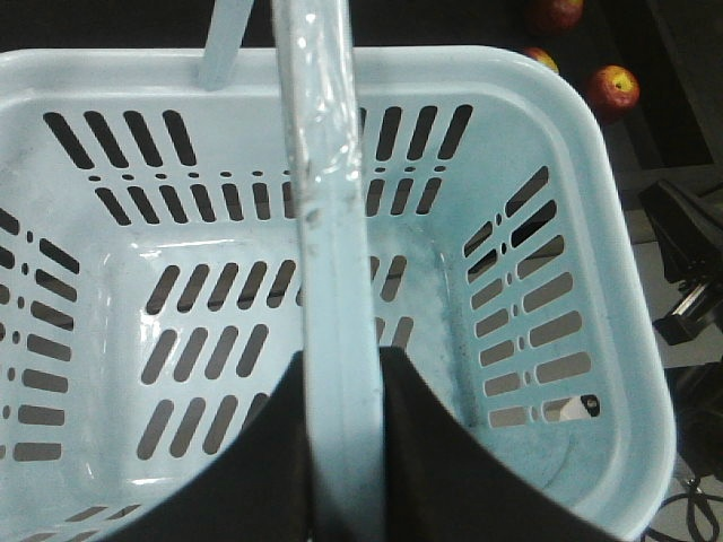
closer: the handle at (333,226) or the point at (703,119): the handle at (333,226)
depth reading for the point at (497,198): 288 mm
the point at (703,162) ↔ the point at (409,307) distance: 564 mm
